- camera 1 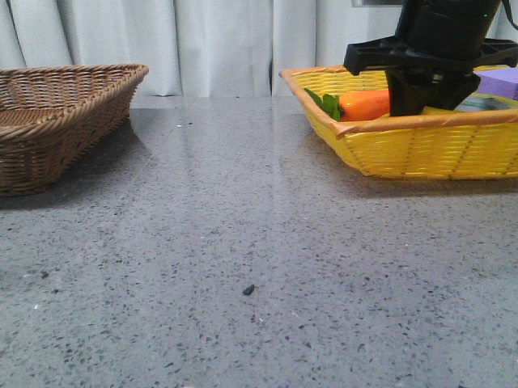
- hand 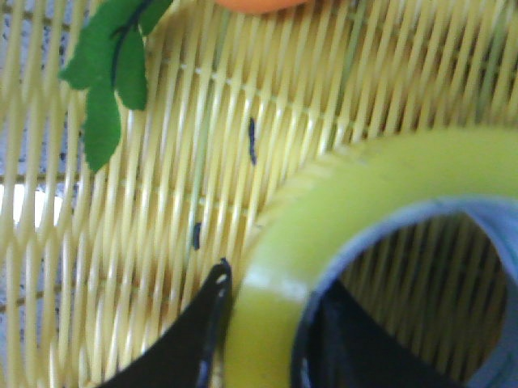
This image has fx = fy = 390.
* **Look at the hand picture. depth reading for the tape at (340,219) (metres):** 0.082
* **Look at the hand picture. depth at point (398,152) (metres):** 0.084
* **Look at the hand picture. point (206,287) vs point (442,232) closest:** point (206,287)
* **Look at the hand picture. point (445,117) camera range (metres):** 0.135
